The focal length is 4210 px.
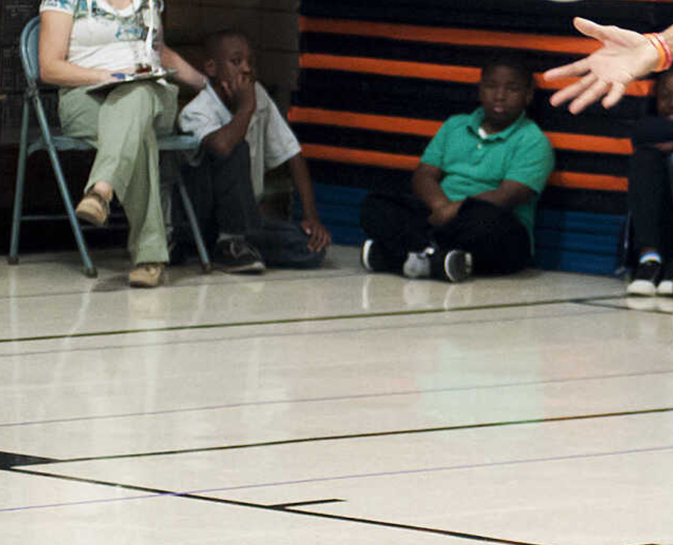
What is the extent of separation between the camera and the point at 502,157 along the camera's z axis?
17.4 m

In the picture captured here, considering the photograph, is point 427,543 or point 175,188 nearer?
point 427,543

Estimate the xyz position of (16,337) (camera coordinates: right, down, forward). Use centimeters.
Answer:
(-106, 21, 1398)

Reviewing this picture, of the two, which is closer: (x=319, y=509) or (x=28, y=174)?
(x=319, y=509)

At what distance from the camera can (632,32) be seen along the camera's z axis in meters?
9.52

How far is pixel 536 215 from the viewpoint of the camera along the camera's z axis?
17.9m

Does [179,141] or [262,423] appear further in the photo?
[179,141]

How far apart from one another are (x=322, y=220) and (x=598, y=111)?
6.73ft

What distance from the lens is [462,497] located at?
10321 millimetres

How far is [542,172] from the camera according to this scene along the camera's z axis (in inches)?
685

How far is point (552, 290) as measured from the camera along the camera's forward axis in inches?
661

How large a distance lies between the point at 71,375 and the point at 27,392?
0.53 metres

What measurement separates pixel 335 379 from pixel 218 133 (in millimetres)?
4409

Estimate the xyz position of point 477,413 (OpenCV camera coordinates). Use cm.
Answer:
(41, 41, 1220)

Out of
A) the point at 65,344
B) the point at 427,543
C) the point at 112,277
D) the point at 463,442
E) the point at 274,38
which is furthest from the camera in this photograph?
the point at 274,38

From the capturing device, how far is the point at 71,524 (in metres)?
9.58

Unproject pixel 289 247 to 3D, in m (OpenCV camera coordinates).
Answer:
(-0.19, -0.10, 17.41)

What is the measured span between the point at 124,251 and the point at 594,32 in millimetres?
9771

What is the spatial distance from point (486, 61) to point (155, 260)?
2.30 metres

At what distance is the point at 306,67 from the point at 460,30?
124 cm

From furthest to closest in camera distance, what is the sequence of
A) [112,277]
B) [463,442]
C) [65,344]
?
[112,277]
[65,344]
[463,442]

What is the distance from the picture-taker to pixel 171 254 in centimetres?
1743

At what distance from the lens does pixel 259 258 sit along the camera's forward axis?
17107mm
